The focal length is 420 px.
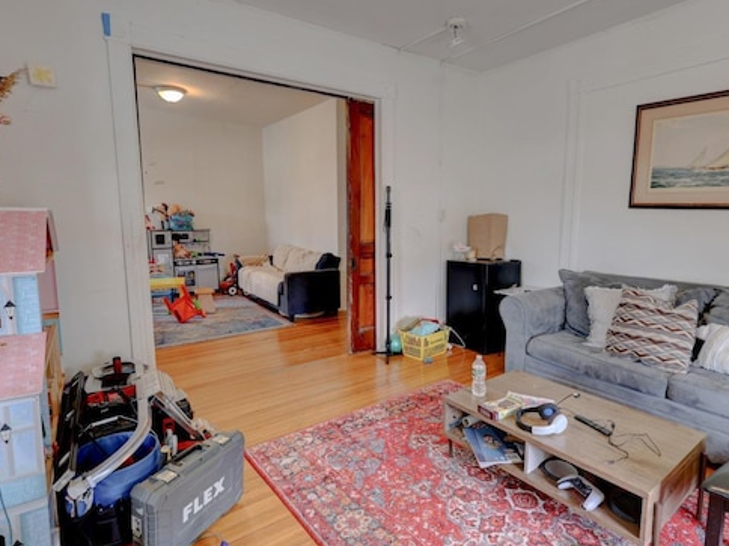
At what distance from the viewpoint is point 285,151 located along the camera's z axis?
6.99 meters

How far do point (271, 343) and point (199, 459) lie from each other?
2.63 metres

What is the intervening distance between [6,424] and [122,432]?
1.91 feet

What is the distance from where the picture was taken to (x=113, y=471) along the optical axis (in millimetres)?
1665

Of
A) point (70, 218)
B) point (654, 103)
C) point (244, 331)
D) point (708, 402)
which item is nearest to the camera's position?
point (708, 402)

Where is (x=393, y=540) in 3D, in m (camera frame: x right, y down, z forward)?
(0.12, 1.10, 1.75)

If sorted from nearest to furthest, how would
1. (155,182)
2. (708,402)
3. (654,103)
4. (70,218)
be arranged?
(708,402) → (70,218) → (654,103) → (155,182)

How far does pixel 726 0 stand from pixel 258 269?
5739 mm

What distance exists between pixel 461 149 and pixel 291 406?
2986mm

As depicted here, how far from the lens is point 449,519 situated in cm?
185

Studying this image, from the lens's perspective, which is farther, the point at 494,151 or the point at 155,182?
the point at 155,182

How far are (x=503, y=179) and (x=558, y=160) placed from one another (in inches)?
23.1

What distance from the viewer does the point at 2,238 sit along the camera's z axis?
5.22 ft

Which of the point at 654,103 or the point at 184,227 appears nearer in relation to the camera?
the point at 654,103

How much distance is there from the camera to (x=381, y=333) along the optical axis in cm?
407

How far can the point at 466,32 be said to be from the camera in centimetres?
338

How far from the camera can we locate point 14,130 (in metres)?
2.39

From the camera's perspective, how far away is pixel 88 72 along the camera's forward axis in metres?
2.54

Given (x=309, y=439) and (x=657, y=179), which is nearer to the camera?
(x=309, y=439)

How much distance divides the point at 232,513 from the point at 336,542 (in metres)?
0.52

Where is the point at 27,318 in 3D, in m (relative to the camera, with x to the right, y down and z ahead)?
(-1.23, 0.16, 1.59)

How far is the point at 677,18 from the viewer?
289cm

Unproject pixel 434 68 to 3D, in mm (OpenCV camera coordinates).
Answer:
(678, -1968, 4015)
